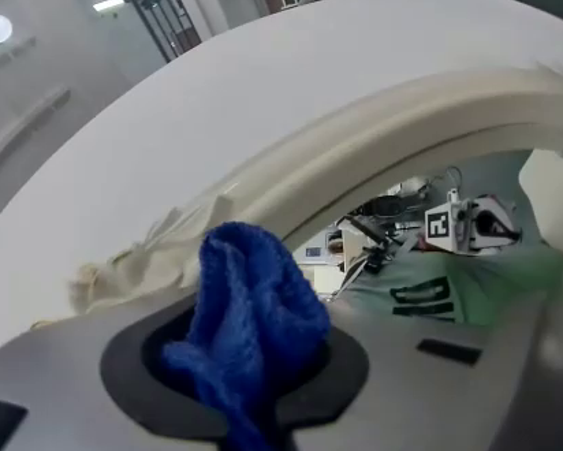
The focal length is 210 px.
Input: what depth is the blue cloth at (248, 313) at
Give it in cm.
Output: Around 7.6 centimetres.
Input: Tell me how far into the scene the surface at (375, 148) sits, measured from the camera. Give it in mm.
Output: Around 124 millimetres.
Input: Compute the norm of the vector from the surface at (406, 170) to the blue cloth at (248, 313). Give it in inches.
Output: They're about 6.2 inches apart.
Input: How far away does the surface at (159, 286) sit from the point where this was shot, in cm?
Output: Close to 9.3 centimetres.
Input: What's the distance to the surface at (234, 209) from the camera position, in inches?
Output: I'd say 4.4 inches.
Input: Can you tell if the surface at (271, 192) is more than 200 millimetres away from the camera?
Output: No.
